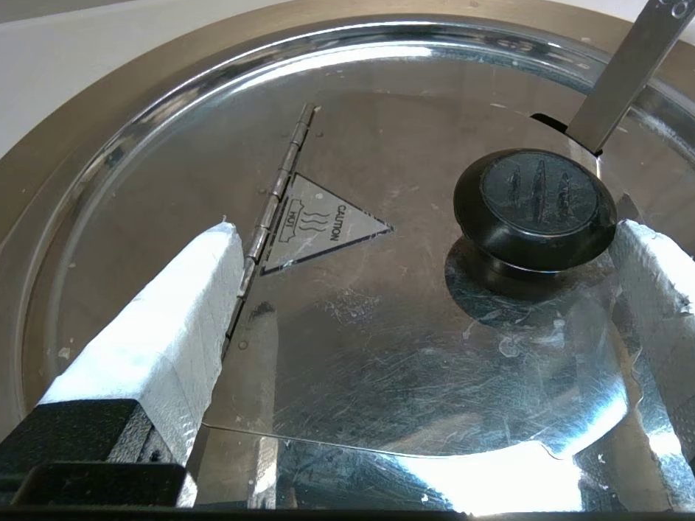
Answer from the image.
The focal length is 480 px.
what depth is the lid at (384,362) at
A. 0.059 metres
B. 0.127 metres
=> B.
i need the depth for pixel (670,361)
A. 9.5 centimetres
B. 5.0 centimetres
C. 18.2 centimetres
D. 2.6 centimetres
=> A.
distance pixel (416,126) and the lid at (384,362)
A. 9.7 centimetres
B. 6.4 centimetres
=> A.
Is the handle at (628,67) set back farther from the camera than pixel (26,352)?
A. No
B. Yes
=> B.
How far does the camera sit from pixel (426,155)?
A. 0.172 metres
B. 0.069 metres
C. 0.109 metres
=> A.
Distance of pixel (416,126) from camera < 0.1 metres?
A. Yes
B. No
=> B.
